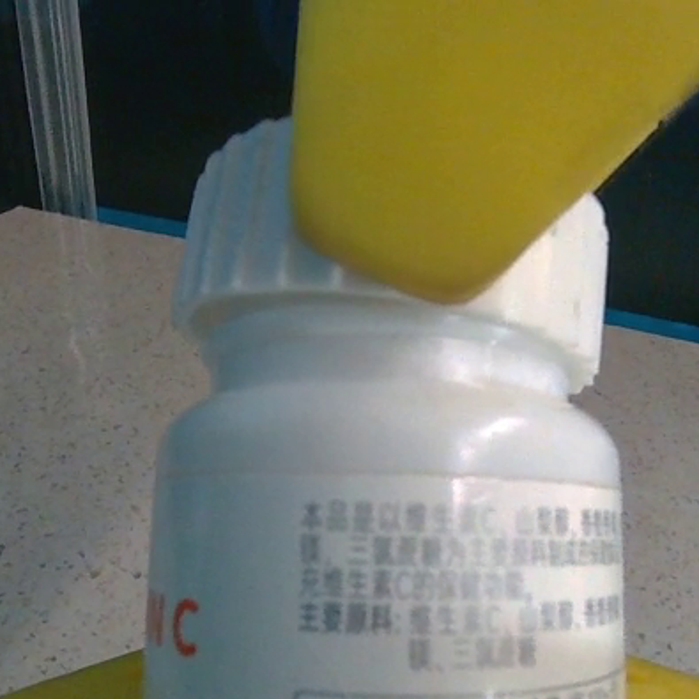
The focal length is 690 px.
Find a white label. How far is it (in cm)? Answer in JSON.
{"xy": [386, 604], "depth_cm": 4.6}
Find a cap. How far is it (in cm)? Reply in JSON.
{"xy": [246, 248], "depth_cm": 5.3}
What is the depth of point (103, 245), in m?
0.60
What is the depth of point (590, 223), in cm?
6.1
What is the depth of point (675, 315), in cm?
61.7
